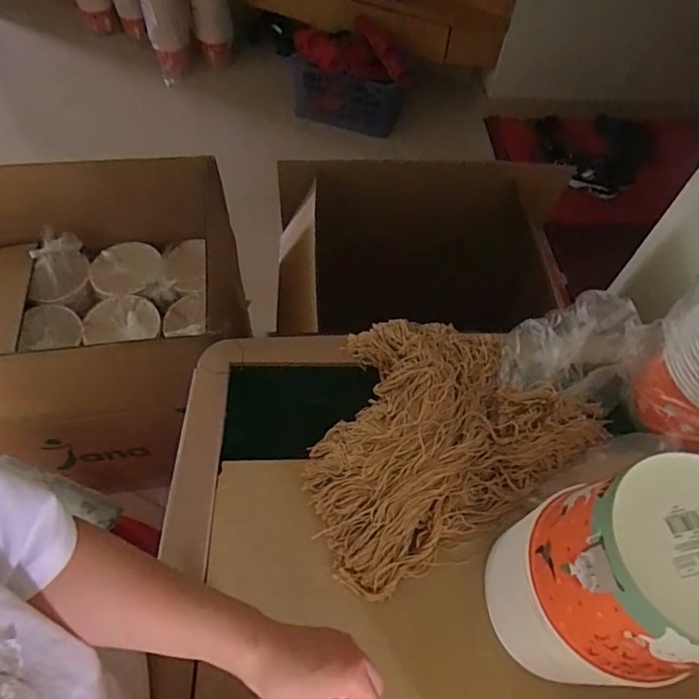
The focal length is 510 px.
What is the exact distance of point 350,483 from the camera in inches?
24.31

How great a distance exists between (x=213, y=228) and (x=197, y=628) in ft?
3.381

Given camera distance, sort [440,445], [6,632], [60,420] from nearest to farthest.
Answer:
[6,632] → [440,445] → [60,420]

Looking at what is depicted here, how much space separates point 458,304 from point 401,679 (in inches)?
36.95

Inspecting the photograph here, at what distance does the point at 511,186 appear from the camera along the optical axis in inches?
43.20

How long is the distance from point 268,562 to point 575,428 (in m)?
0.409

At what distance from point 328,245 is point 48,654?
1.064 m

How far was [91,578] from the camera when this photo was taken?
366 millimetres

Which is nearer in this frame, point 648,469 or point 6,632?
point 6,632

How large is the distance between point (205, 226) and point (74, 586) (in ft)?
3.322

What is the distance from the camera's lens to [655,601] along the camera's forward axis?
1.091 feet

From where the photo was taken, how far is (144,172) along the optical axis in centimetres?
111.8

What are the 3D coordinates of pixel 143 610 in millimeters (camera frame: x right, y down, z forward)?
(-150, 190, 373)

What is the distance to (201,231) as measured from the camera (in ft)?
4.130

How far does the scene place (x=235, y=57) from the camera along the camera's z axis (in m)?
2.457

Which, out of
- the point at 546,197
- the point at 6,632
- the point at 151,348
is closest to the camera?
the point at 6,632

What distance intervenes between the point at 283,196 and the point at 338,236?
17.3 centimetres

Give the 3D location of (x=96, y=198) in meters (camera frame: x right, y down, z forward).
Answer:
(-0.578, -0.346, 1.173)

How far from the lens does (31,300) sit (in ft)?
3.881

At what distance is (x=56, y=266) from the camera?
119.6 cm

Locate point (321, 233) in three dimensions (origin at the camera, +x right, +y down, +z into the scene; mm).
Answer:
(-67, -282, 1248)

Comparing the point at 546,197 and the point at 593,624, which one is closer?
the point at 593,624

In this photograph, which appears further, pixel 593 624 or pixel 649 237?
pixel 649 237
